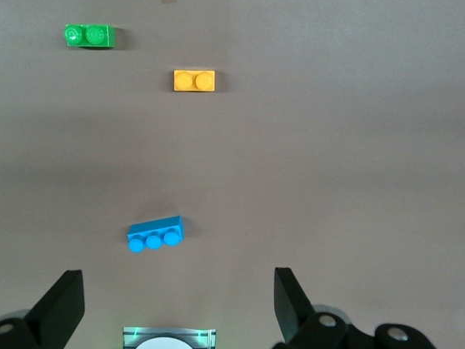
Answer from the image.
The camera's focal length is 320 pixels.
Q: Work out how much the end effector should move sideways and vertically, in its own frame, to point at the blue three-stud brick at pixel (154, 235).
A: The sideways and vertical offset from the gripper's axis to the blue three-stud brick at pixel (154, 235) is 2.8 inches to the left and 4.6 inches down.
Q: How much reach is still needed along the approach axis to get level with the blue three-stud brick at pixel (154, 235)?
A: Moving straight along its axis, the tool tip reaches the level of the blue three-stud brick at pixel (154, 235) after 15.5 inches.
